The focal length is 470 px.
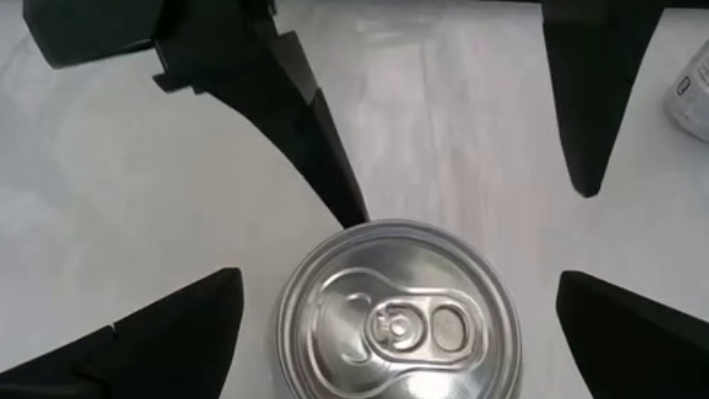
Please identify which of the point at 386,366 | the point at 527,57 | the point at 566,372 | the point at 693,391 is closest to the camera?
the point at 693,391

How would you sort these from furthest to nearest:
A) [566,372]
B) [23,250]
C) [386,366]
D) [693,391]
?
[23,250] → [566,372] → [386,366] → [693,391]

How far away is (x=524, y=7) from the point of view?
14.69 inches

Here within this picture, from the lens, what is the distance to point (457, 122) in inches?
12.13

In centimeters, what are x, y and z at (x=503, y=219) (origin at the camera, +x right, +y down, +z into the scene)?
(8.6, 1.2, 26.9)

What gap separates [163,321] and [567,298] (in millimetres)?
82

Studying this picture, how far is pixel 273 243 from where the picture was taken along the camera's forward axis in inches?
10.16

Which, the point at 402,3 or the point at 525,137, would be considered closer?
the point at 525,137

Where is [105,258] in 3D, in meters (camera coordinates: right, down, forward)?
(-0.133, 0.032, 0.251)

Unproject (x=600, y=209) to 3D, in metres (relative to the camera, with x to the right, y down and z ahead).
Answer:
(0.145, 0.006, 0.274)

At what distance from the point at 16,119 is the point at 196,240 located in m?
0.155

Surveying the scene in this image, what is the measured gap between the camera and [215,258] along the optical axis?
252 millimetres

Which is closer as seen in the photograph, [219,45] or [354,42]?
[219,45]

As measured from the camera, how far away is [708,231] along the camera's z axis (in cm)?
26.6

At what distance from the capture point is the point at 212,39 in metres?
0.113

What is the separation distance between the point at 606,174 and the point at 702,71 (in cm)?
8.2

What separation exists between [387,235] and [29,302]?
0.706 feet

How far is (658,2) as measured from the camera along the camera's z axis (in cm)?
12.0

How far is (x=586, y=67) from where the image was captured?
13.5cm

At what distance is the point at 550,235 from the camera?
26.4cm

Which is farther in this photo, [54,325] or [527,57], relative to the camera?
[527,57]

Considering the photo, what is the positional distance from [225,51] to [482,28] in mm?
293

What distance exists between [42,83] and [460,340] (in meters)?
0.335
